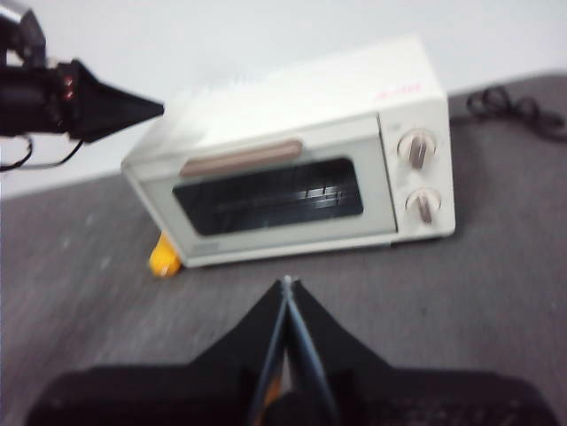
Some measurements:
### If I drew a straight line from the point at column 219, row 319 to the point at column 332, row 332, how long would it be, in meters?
around 0.426 metres

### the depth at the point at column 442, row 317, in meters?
around 0.419 metres

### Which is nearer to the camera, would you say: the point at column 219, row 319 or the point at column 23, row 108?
the point at column 23, row 108

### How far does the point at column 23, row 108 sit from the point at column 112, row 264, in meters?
around 0.362 metres

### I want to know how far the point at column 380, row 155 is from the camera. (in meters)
around 0.414 metres

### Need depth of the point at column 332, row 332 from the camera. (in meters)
around 0.095 metres

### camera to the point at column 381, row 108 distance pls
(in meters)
around 0.386 metres

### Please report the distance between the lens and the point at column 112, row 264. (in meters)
around 0.648 metres

